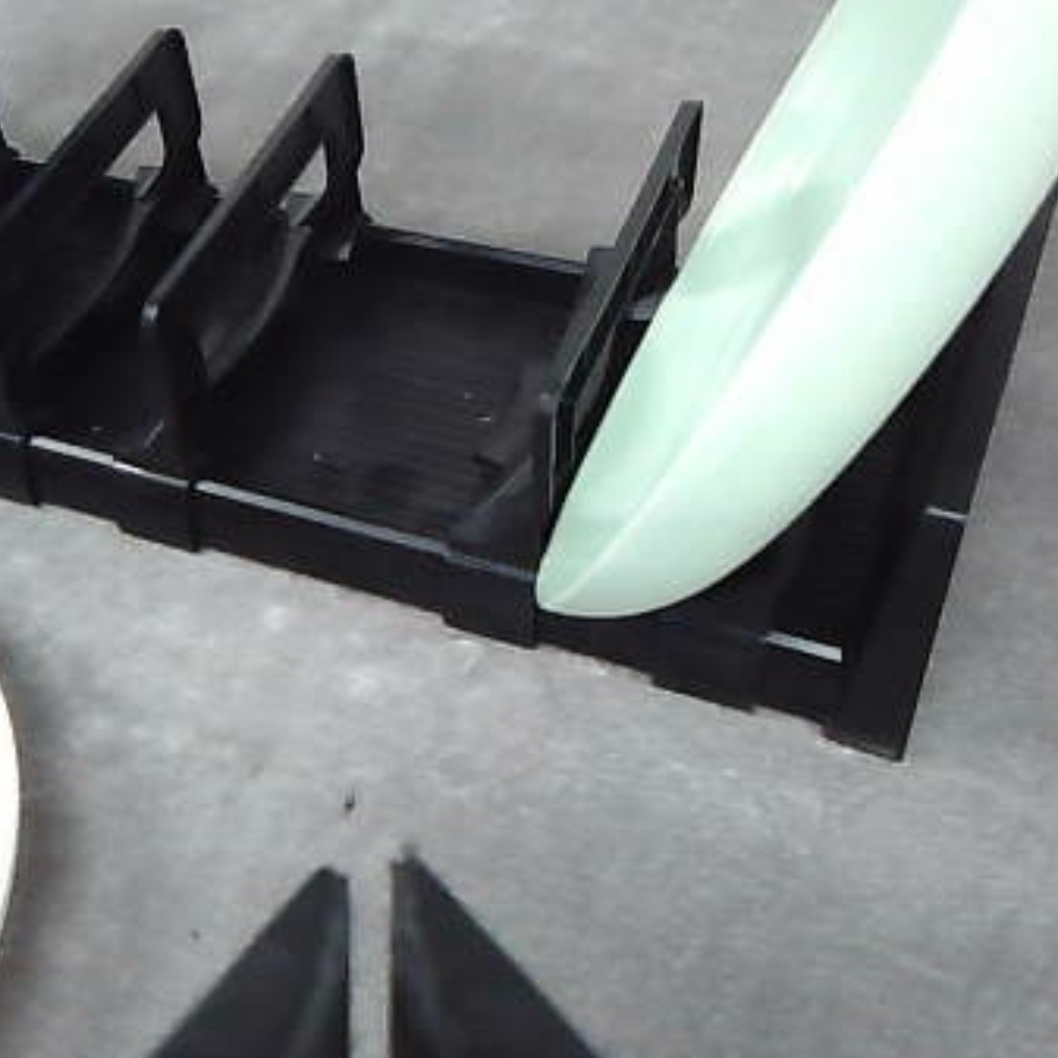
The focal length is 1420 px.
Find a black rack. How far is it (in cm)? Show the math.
Position in the image: (246, 372)
Edges: (232, 551), (360, 104)
Span in pixels = sqrt((360 - 232)^2 + (551 - 104)^2) = 465 px
Physical span: about 12.5 cm
Depth = focal length * physical span / span in pixels = 1420 * 12.5 / 465 = 38.2 cm
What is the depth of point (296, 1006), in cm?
9.8
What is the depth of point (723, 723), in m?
0.32
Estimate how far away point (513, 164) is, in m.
0.44
